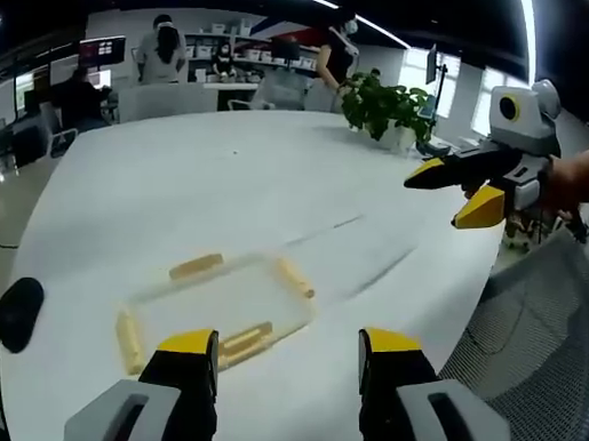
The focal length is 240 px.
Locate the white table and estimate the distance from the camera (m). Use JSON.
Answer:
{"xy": [204, 192], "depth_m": 0.404}

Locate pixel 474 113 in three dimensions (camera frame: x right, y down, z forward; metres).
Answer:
(4.019, -2.390, 3.932)

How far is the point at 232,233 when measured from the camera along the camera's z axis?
32.4 centimetres

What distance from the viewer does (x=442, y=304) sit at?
262 millimetres

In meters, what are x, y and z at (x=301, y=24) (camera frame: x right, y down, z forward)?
(0.139, -4.694, 4.412)

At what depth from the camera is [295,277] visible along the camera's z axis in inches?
10.75

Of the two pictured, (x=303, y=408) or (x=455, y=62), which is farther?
(x=455, y=62)

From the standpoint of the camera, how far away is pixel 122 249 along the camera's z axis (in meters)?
0.26

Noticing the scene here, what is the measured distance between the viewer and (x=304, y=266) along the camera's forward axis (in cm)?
29.3

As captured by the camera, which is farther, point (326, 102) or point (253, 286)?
point (326, 102)

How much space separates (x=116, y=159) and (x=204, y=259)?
0.49 metres

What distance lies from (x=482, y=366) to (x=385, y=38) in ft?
22.07

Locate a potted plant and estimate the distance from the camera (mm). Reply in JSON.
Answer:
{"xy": [384, 110], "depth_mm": 740}

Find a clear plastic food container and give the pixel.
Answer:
(215, 306)

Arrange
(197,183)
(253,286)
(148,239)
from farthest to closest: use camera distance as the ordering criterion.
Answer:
(197,183), (148,239), (253,286)

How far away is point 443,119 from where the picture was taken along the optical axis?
4.56 metres

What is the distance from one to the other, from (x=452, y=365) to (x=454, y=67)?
6283mm

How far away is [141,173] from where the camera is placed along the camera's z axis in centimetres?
43.8

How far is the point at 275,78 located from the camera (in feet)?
8.26

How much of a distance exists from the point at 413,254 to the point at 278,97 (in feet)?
8.50
